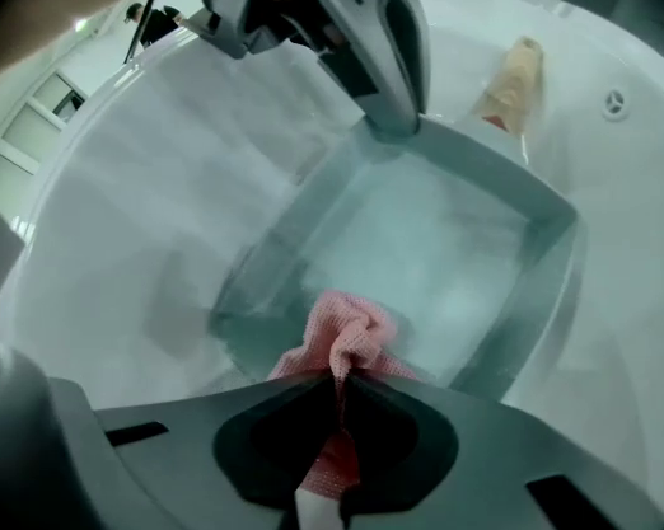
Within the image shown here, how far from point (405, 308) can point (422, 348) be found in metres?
0.029

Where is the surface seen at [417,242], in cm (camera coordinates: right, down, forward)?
(5.8, -1.6, 12.3)

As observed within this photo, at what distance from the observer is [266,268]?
0.454 feet

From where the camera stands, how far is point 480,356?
9.4 cm

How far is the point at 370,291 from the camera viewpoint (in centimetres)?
12.7

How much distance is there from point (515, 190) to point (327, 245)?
0.141 m

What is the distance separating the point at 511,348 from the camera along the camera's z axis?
0.248 ft

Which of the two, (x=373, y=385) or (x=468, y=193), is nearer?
(x=373, y=385)

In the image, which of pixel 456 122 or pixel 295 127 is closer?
pixel 456 122

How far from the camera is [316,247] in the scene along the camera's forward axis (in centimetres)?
14.5

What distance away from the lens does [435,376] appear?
102 mm

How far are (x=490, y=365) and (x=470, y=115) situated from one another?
0.161 metres

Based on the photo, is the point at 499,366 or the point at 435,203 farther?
the point at 435,203

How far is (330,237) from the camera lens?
14.3 centimetres

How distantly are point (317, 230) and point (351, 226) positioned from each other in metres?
0.027

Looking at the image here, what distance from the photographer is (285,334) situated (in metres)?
0.138

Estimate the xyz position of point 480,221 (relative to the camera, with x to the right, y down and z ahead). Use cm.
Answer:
(10.3, -3.1, 11.2)

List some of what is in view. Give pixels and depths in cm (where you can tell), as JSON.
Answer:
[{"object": "pan", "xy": [447, 244], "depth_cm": 11.6}, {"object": "pink mesh scrubber", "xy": [345, 333]}]
